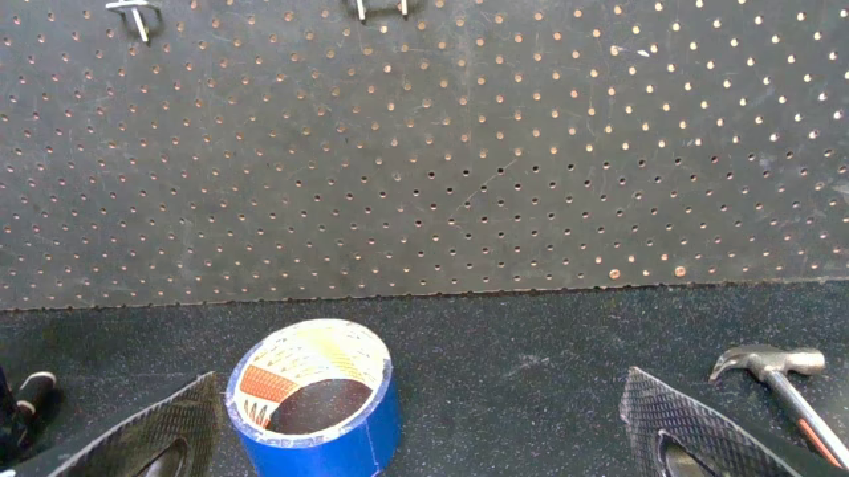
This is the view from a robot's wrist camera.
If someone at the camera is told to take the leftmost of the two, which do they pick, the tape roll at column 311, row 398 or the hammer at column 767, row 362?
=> the tape roll
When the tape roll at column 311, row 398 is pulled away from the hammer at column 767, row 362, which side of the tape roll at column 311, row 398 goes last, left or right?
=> right
